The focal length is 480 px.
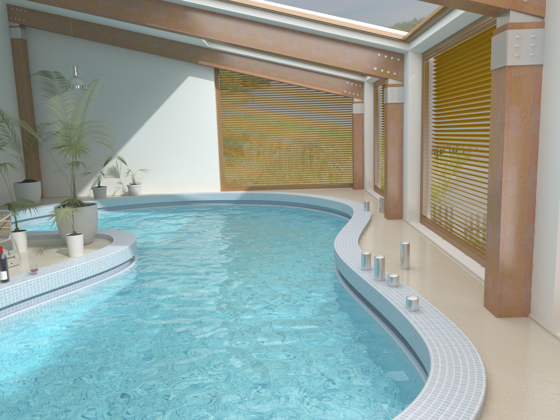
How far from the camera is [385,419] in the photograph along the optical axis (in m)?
3.32

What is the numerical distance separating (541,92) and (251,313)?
3545 millimetres

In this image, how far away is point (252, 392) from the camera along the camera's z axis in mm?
3729

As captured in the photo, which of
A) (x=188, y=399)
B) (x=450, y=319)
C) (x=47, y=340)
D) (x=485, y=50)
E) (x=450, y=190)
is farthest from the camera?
(x=450, y=190)

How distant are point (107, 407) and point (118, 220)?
874 centimetres

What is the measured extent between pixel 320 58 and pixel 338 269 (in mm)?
4298

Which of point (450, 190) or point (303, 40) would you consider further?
point (450, 190)

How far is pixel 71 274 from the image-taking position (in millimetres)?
6293

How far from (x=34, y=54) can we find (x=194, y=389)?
13.6 meters

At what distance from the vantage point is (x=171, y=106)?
14306 mm

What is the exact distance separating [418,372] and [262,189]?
36.5ft

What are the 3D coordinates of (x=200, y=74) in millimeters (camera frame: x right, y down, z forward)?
(-2321, -3948, 14144)

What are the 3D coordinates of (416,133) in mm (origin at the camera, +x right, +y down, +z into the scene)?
(2443, -1366, 8685)

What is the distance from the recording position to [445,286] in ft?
17.3

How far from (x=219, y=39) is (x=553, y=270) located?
22.8 feet

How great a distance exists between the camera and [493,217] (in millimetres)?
4368

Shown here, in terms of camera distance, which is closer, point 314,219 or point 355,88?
point 314,219

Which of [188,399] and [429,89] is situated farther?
[429,89]

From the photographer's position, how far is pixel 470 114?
6.85 meters

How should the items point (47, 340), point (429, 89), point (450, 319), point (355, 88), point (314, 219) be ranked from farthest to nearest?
point (355, 88), point (314, 219), point (429, 89), point (47, 340), point (450, 319)

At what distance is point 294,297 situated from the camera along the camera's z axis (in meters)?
5.86

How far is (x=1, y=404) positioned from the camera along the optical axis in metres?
3.67

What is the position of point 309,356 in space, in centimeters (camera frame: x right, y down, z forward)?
(26, 130, 429)
